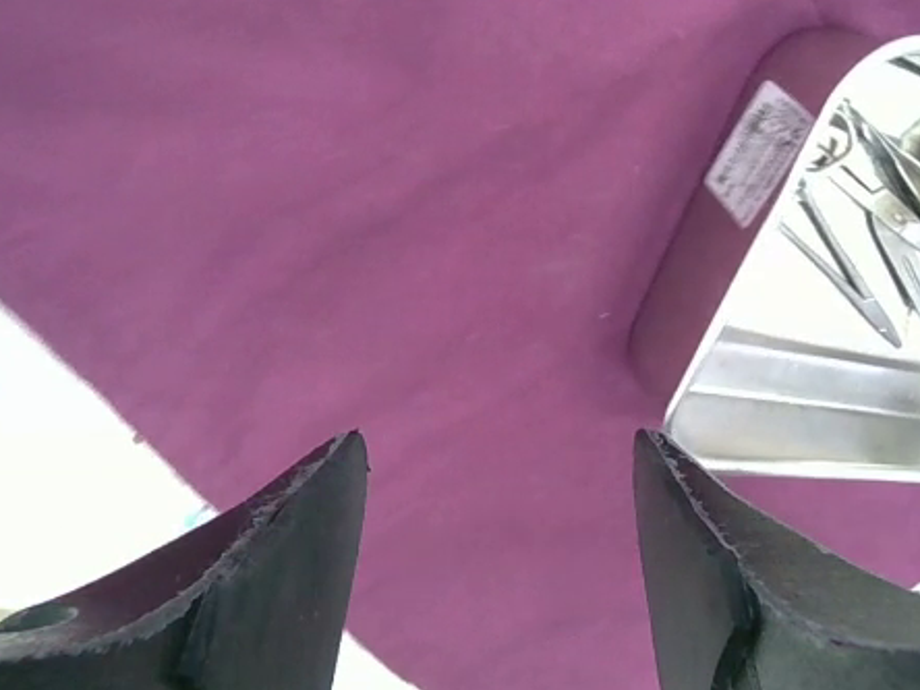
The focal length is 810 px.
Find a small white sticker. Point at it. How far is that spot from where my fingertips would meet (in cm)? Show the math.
Where the fingertips would meet: pixel (501, 440), depth ≈ 14.8 cm
Small white sticker: pixel (755, 156), depth ≈ 25.5 cm
Forward = object depth - fingertip depth = 25.5 - 14.8 = 10.7 cm
Right of the fingertips ≈ 7.4 cm
Down from the fingertips ≈ -7.2 cm
Distance = √(forward² + right² + down²) = √(10.7² + 7.4² + (-7.2)²) = 14.9 cm
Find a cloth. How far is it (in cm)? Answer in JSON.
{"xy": [318, 112], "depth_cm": 21.8}
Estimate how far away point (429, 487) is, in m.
0.304
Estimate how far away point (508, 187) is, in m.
0.252
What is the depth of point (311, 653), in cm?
10.9
